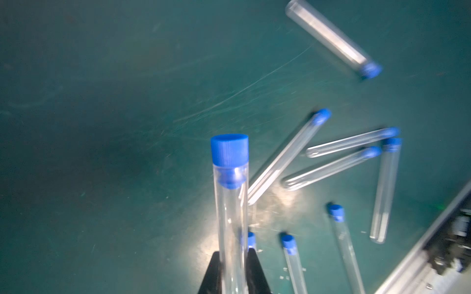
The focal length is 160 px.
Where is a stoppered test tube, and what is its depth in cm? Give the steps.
Pixel: (391, 147)
Edges: (376, 242), (393, 138)
Span in the image = √((393 − 376)² + (242 − 138)²) = 105 px
Actual span ≈ 16.2 cm
Distance from the camera = focal length × actual span ÷ span in the image = 160 × 16.2 ÷ 105 = 24.7 cm
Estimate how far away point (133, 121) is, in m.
0.168
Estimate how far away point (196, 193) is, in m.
0.188
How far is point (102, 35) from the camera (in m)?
0.157
